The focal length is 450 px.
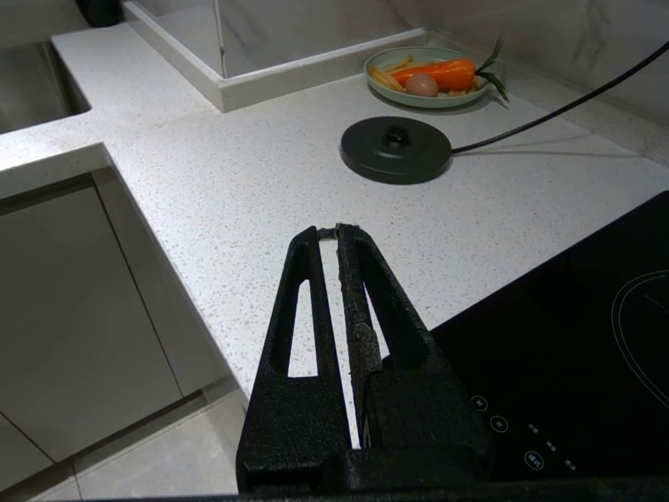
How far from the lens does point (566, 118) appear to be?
0.67 metres

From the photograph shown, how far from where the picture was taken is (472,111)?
680 millimetres

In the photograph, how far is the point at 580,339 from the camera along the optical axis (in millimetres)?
394

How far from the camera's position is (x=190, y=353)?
1008mm

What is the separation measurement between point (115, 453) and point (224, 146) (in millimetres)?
924

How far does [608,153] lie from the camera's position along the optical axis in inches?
24.09

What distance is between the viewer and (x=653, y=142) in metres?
0.60

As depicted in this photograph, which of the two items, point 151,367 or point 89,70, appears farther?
point 151,367

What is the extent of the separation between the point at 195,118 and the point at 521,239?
470 millimetres

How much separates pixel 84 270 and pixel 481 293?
2.051 ft

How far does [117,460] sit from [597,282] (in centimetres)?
114.5

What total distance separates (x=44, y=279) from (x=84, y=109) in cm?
30.2

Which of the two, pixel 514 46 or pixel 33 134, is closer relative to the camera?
pixel 33 134

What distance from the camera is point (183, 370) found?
1.04 m

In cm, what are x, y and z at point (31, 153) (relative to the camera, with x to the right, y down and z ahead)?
(-40.8, -13.1, 56.8)

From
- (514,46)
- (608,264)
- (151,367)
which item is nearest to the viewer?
(608,264)

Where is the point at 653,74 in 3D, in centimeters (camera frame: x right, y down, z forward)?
(39.4, -21.9, 58.7)

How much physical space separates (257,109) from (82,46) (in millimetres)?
448

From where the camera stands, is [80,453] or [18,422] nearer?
[18,422]

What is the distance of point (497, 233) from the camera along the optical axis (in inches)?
19.50

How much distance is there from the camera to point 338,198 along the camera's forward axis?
52.5cm

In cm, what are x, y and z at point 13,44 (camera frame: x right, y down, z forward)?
(-64.6, -41.5, 84.7)

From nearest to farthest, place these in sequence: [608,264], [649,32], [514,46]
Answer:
[608,264]
[649,32]
[514,46]
